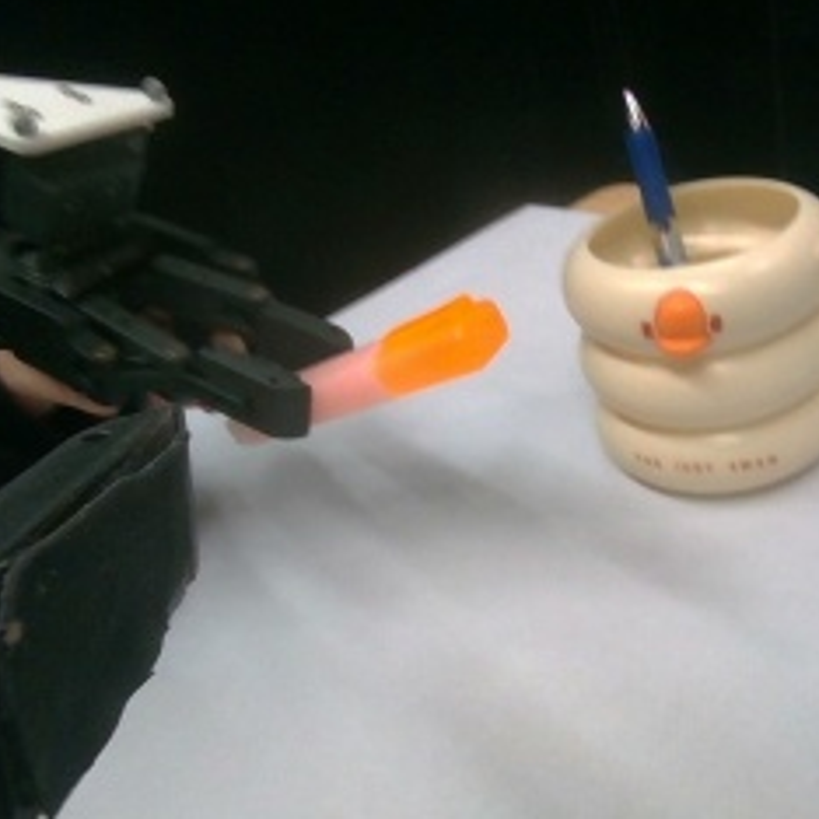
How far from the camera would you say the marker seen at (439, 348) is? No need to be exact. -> 9 inches.
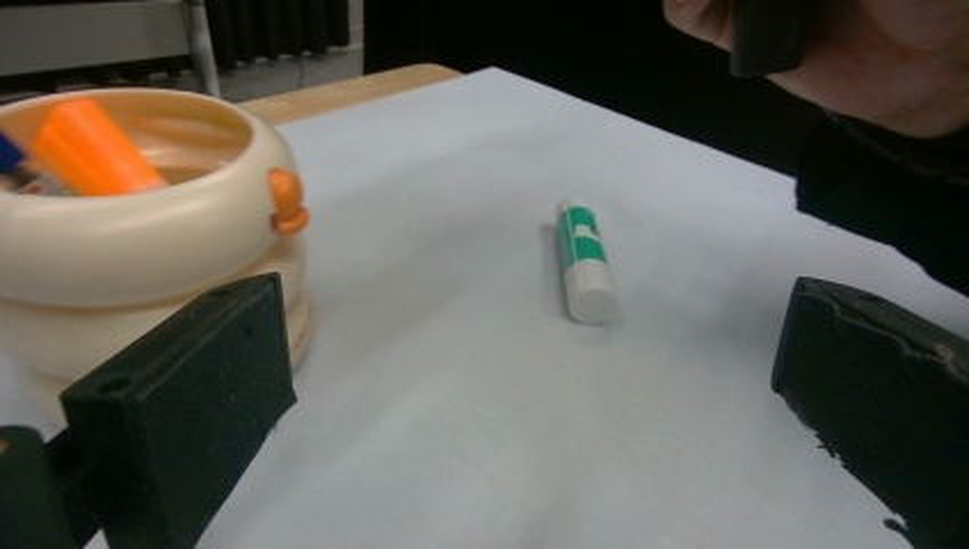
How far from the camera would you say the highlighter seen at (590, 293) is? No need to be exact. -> 10 inches.
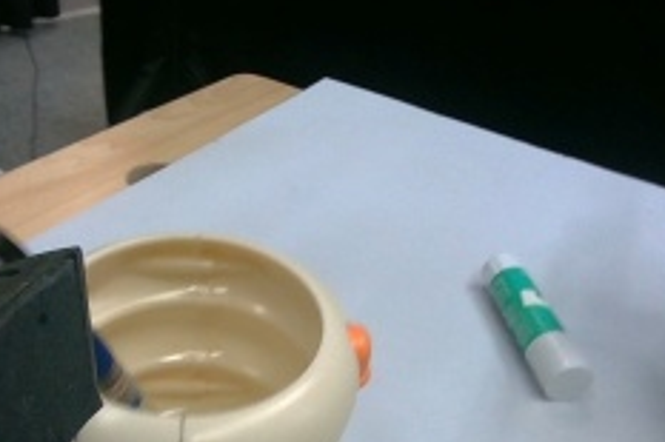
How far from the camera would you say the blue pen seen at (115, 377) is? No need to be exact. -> 7 inches.
